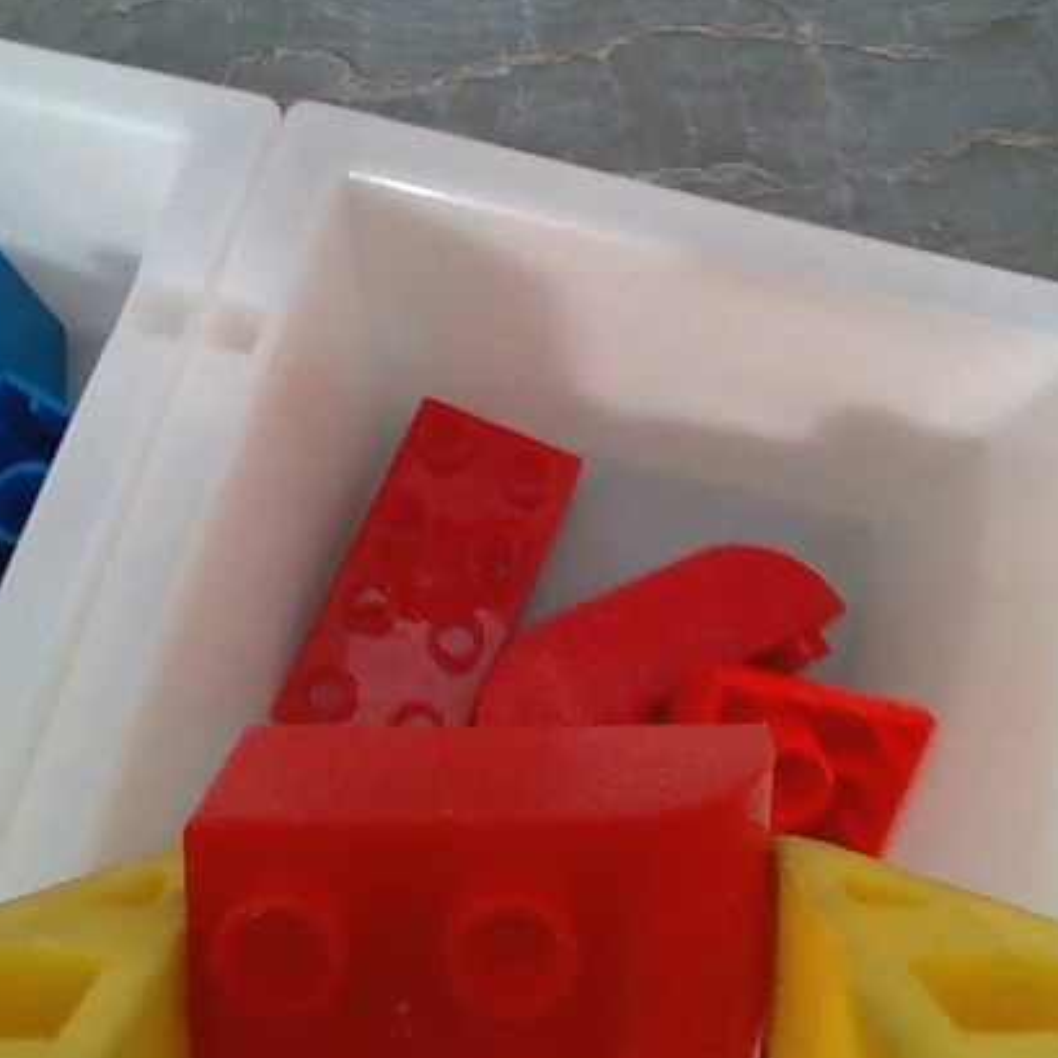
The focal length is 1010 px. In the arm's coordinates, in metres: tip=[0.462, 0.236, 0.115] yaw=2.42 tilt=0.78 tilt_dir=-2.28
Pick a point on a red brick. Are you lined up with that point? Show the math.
Red brick: pixel (482, 896)
Spot straight below the gripper: (508, 891)
Gap right in the image ≈ -0.002 m
Gap up in the image ≈ -0.001 m
Image right, in the arm's axes = (cos(yaw), sin(yaw)) = (cos(2.42), sin(2.42)) = (-0.751, 0.661)
Image up, in the arm's axes = (-sin(yaw), cos(yaw)) = (-0.661, -0.751)
Move = gap right * image right + gap up * image up = -0.002 * (-0.751, 0.661) + (-0.001) * (-0.661, -0.751) = (0.002, -0.001) m
New position = tip + move = (0.462, 0.236) + (0.002, -0.001) = (0.464, 0.235) m
Length of the move = sqrt(0.002^2 + (-0.001)^2) = 0.002 m
Lined up (within 0.02 m)? 0.002 < 0.02, so yes
